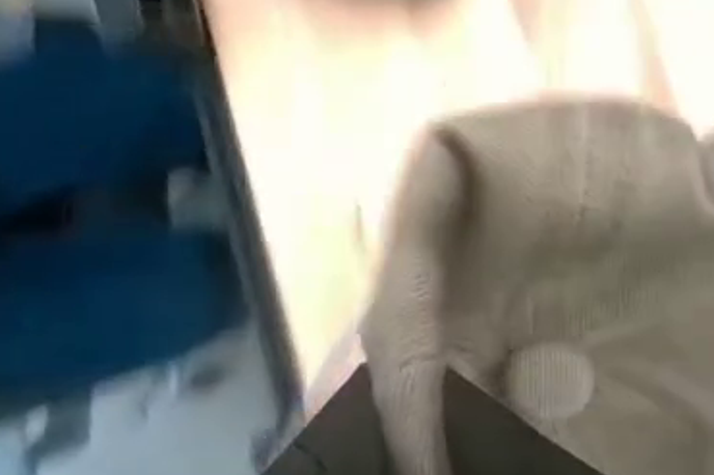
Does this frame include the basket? no
